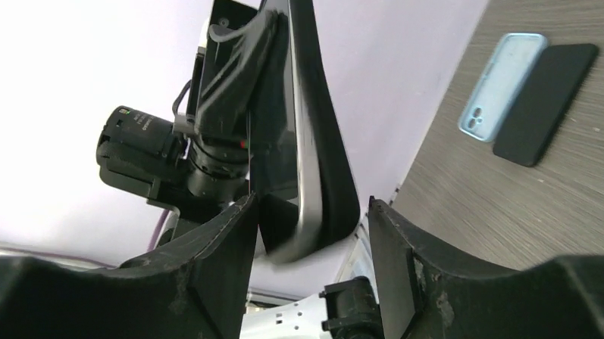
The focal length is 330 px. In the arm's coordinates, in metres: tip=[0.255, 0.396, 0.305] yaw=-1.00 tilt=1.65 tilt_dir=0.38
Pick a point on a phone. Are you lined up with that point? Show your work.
Phone: at (566, 60)
Going straight down, the gripper lands at: (312, 204)
Error right in the image ≈ 0.085 m
Error up in the image ≈ 0.264 m
Image right, in the arm's axes = (cos(yaw), sin(yaw)) = (cos(-1.00), sin(-1.00)) = (0.540, -0.841)
Image up, in the arm's axes = (-sin(yaw), cos(yaw)) = (0.841, 0.540)
Move = error right × image right + error up × image up = 0.085 × (0.540, -0.841) + 0.264 × (0.841, 0.540) = (0.268, 0.071) m
New position = tip + move = (0.255, 0.396) + (0.268, 0.071) = (0.523, 0.467) m
Length of the move = √(0.268² + 0.071²) = 0.277 m
Lined up (within 0.02 m)? 0.277 ≥ 0.02, so no
